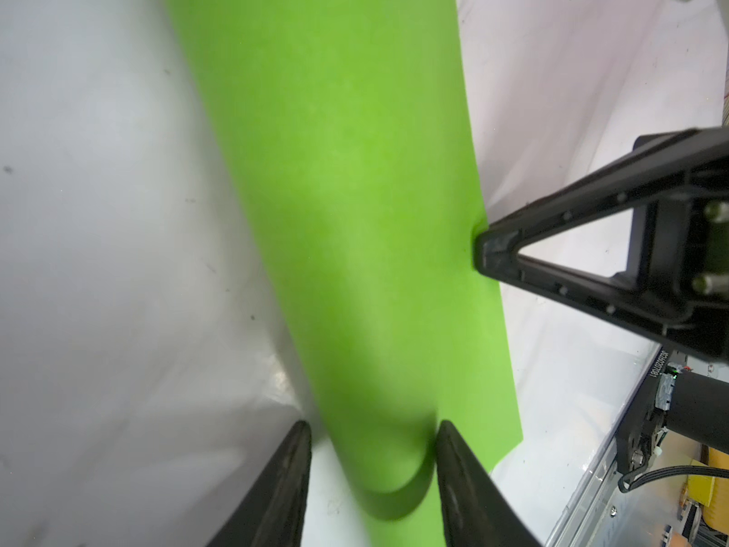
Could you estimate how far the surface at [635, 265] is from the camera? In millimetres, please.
Around 111 mm
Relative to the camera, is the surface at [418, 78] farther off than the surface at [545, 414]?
No
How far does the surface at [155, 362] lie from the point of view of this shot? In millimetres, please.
Around 75 mm
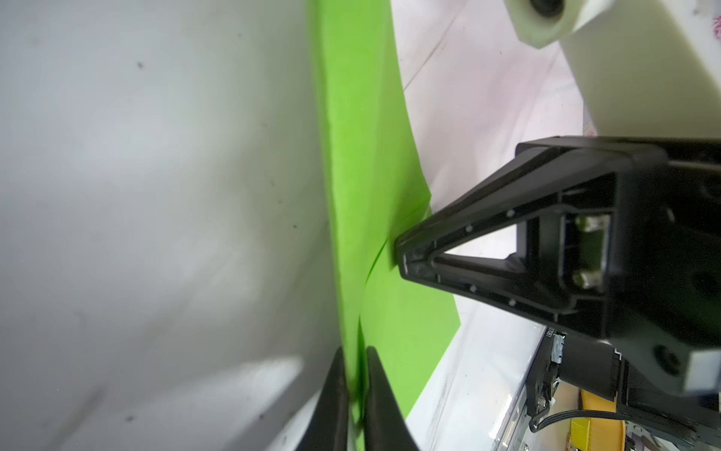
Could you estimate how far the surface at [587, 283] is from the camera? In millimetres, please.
Around 92 mm
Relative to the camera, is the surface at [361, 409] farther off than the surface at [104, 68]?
Yes
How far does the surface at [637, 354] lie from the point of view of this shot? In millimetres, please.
Around 86 mm
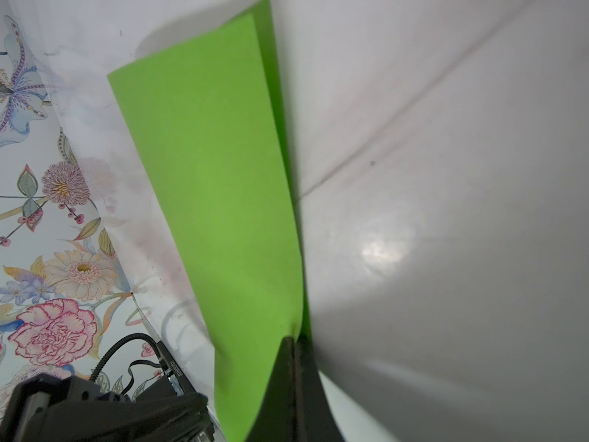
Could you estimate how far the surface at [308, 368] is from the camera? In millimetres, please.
Around 76 mm
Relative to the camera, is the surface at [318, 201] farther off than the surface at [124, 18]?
No
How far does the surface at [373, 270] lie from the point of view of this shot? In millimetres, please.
Around 60 mm
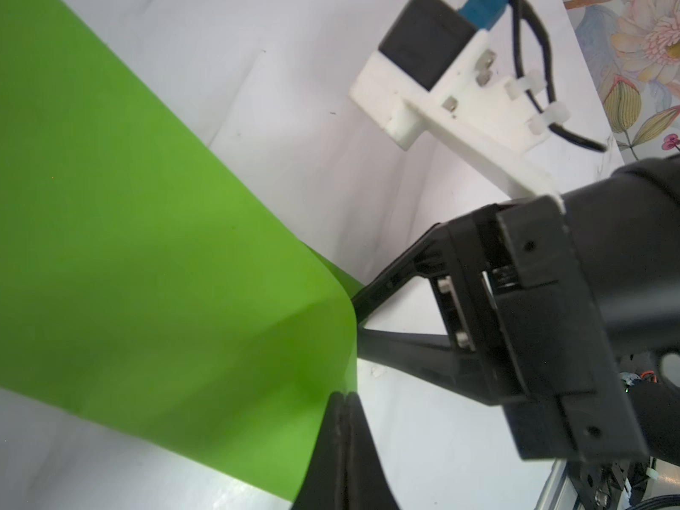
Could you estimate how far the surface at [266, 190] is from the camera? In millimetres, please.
Around 146 mm
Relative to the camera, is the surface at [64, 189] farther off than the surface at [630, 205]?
Yes
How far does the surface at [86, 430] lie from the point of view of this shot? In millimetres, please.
Around 109 mm
